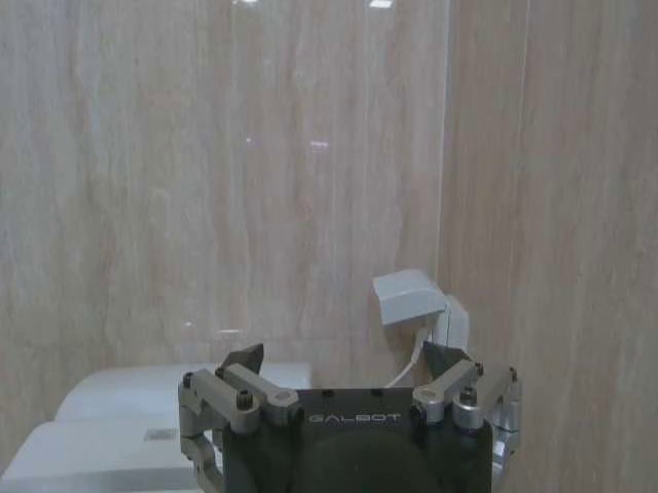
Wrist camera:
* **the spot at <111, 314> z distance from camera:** 0.689m
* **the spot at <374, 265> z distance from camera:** 0.707m
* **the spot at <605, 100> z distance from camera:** 0.336m
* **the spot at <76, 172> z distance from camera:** 0.651m
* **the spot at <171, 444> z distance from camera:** 0.461m
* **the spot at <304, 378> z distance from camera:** 0.592m
